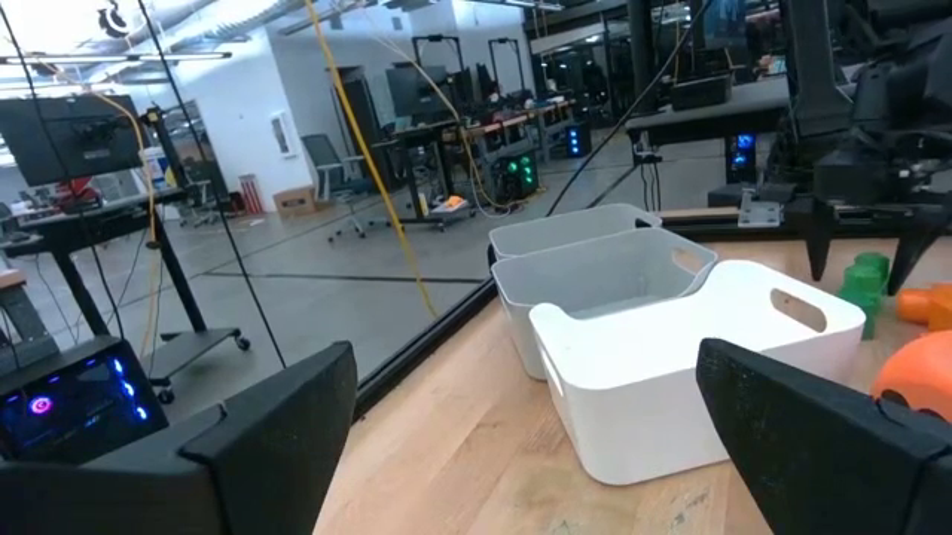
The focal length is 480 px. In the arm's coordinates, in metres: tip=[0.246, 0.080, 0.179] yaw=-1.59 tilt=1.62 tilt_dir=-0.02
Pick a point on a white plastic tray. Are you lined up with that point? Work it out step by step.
White plastic tray: pixel (619, 357)
Spot straight below the gripper: below the picture
Gap right in the picture: about 0.077 m
Gap up in the picture: about 0.260 m
Picture right, in the arm's axes = (cos(yaw), sin(yaw)) = (cos(-1.59), sin(-1.59)) = (-0.019, -1.000)
Picture up, in the arm's axes = (-sin(yaw), cos(yaw)) = (1.000, -0.019)
Move = gap right * picture right + gap up * picture up = 0.077 * (-0.019, -1.000) + 0.260 * (1.000, -0.019) = (0.259, -0.082) m
New position = tip + move = (0.246, 0.080) + (0.259, -0.082) = (0.505, -0.002) m
Length of the move = sqrt(0.259^2 + (-0.082)^2) = 0.272 m
Lined up (within 0.02 m)? 0.272 >= 0.02, so no
